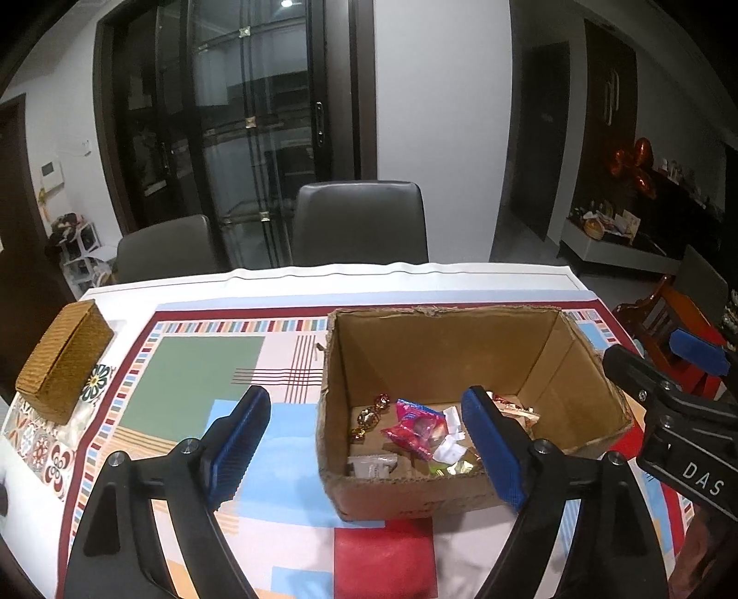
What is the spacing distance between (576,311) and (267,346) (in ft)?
1.92

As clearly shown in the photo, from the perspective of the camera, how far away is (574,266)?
190.5 cm

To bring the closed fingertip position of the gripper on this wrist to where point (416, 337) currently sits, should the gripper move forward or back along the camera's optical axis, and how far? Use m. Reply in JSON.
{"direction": "forward", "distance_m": 0.128}

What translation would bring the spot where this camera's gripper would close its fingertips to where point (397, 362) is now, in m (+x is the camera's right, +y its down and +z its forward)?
(0.031, 0.014, 0.148)

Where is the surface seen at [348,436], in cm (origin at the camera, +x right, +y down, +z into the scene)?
(-1.8, 12.8, 27.9)

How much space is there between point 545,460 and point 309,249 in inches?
31.78

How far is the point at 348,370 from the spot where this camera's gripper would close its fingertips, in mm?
158

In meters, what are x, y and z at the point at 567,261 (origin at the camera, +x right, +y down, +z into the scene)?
(1.765, -0.458, 2.004)

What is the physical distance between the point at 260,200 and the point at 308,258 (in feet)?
2.48

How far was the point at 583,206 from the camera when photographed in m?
1.78

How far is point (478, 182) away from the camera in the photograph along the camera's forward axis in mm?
1127

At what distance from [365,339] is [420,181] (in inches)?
43.23

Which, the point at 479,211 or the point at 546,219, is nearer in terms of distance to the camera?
the point at 479,211

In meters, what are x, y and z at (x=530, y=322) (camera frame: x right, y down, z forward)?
(0.163, 0.009, 0.249)

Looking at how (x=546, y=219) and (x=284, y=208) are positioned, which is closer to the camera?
(x=284, y=208)

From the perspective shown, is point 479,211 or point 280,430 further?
point 479,211

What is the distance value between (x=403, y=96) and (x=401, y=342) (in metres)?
1.11

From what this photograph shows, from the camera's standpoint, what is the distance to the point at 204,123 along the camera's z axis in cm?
100.2

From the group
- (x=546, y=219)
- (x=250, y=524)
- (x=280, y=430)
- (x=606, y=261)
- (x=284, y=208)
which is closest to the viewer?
(x=250, y=524)

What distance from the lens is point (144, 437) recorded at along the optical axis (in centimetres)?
27.7

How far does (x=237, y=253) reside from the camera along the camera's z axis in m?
1.53

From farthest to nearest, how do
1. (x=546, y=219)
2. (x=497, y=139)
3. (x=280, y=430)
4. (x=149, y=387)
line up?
(x=546, y=219) > (x=497, y=139) > (x=149, y=387) > (x=280, y=430)

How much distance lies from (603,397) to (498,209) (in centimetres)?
126.8

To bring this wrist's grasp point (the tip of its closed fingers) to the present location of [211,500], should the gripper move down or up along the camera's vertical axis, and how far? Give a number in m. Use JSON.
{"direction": "down", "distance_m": 0.017}

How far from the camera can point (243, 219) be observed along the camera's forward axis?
4.530ft

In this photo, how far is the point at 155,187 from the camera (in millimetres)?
1426

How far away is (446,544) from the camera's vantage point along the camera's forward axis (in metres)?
0.20
